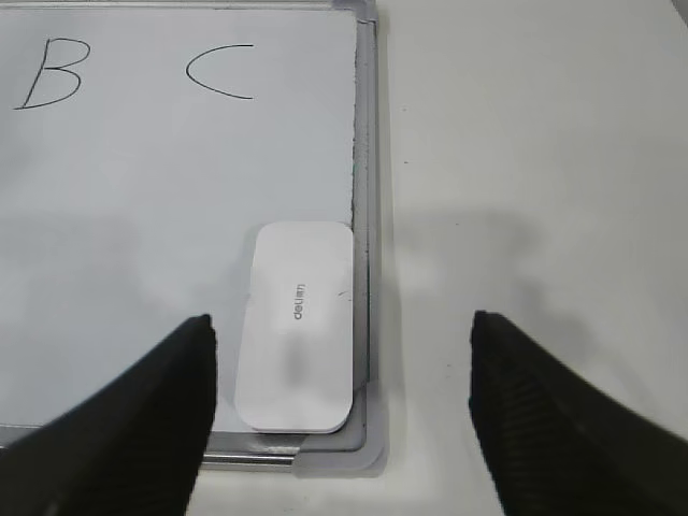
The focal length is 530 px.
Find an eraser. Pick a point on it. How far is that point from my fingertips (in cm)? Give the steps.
Where the fingertips would meet: at (341, 349), depth ≈ 12.1 cm
Eraser: at (298, 324), depth ≈ 29.5 cm
Ahead = object depth - fingertip depth = 29.5 - 12.1 = 17.4 cm
Right of the fingertips ≈ -2.6 cm
Down from the fingertips ≈ 2.3 cm
Straight-line distance = sqrt(ahead^2 + right^2 + down^2) = sqrt(17.4^2 + (-2.6)^2 + 2.3^2) = 17.7 cm
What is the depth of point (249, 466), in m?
0.283
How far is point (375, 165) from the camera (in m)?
0.406
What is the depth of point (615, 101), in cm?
45.0
